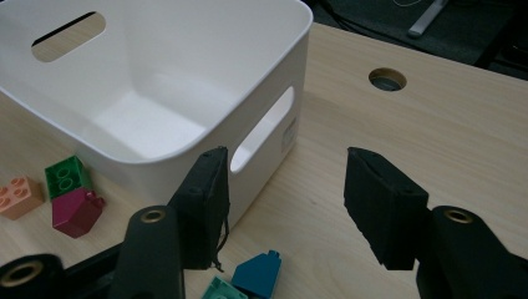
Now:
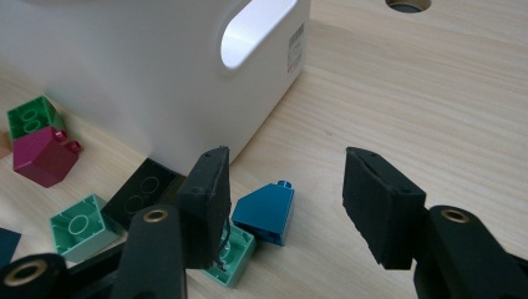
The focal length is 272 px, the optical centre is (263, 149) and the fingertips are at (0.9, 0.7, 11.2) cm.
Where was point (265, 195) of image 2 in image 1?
[259, 263]
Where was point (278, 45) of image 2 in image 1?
[274, 140]
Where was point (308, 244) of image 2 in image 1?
out of view
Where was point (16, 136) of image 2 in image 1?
[52, 192]
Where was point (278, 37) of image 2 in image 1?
[274, 136]
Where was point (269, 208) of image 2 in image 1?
[261, 274]
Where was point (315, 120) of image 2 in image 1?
[303, 189]
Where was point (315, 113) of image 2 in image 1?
[303, 183]
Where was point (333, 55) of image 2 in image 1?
[321, 128]
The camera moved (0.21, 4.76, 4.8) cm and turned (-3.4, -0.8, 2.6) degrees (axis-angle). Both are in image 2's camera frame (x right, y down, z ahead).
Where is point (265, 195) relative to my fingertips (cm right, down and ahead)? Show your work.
Same point in image 1: (259, 263)
Lens distortion: small
Without the rotation = (259, 263) rotated by (3.4, 0.8, -2.6) degrees = (268, 244)
Shift in y = 244 - 195 = 49 px
Pixels from centre = 244 - 149 = 95 px
Depth = (focal length * move down - pixels from centre * move ahead) / shift = (272 * 4.76 - 95 * 4.8) / 49 = (1294.72 - 456) / 49 = 838.72 / 49 = 17.1 cm
Right of the camera = (x - centre x) * depth / focal length = (265 - 263) * 17.1 / 272 = 0.1 cm
Down from the camera = (y - centre y) * depth / focal length = (195 - 149) * 17.1 / 272 = 2.9 cm
From the fingertips = (right, down, depth) - fingertips = (0.1, 2.9, 17.1) - (0.9, 0.7, 11.2) = (-0.8, 2.2, 5.9) cm
Would the fingertips close on that exact spot? no
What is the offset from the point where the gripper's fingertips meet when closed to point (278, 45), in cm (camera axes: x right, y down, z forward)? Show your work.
Same point in image 1: (274, 140)
Lens distortion: small
Without the rotation = (274, 140) rotated by (3.4, 0.8, -2.6) degrees = (277, 123)
Shift in y = 123 - 45 = 78 px
Pixels from centre = 123 - 149 = -26 px
Depth = (focal length * move down - pixels from centre * move ahead) / shift = (272 * 4.76 - (-26) * 4.8) / 78 = (1294.72 - (-124.8)) / 78 = 1419.52 / 78 = 18.2 cm
Right of the camera = (x - centre x) * depth / focal length = (278 - 263) * 18.2 / 272 = 1.0 cm
Down from the camera = (y - centre y) * depth / focal length = (45 - 149) * 18.2 / 272 = -7.0 cm
From the fingertips = (right, down, depth) - fingertips = (1.0, -7.0, 18.2) - (0.9, 0.7, 11.2) = (0.1, -7.7, 7.0) cm
Would the fingertips close on that exact spot? no
